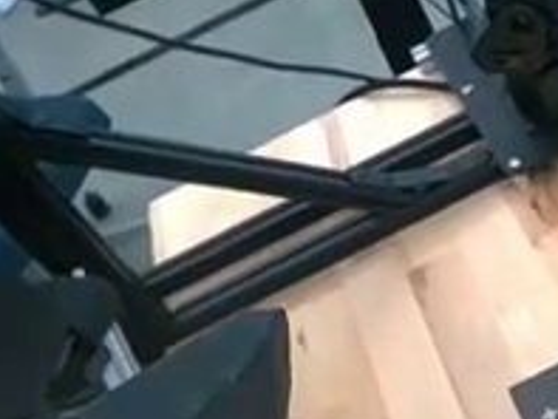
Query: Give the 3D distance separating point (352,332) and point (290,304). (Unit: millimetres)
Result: It comes to 69 millimetres.
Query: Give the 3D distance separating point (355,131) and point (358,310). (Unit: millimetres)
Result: It comes to 203 millimetres.
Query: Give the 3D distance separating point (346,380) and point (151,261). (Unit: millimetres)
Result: It comes to 256 millimetres.
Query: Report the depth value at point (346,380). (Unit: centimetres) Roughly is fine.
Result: Approximately 64 centimetres.
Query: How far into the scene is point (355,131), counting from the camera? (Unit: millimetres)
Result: It's roughly 826 millimetres from the lens.
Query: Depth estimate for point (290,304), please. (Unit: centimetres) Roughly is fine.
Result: About 72 centimetres.
